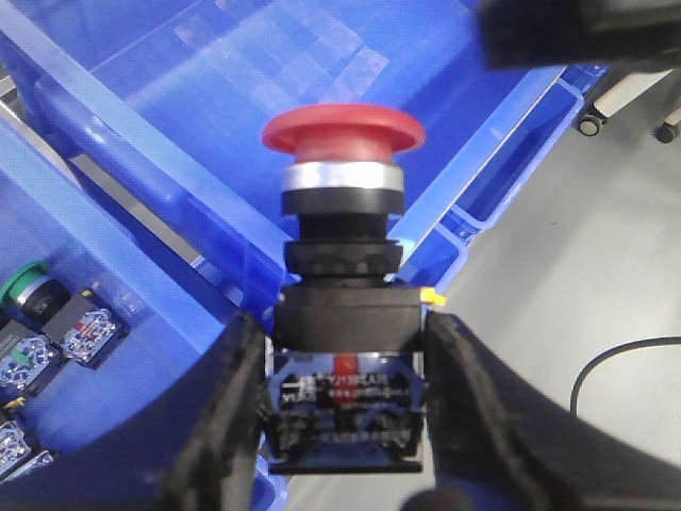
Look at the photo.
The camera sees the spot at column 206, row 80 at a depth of 483 mm.
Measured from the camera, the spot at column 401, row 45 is 546 mm away.
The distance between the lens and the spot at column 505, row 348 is 1286 mm.
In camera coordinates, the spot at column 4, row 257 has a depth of 384 mm.
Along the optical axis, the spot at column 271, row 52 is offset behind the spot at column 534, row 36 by 346 mm.
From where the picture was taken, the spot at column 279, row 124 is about 115 mm away.
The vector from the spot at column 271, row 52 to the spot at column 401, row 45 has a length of 137 mm.
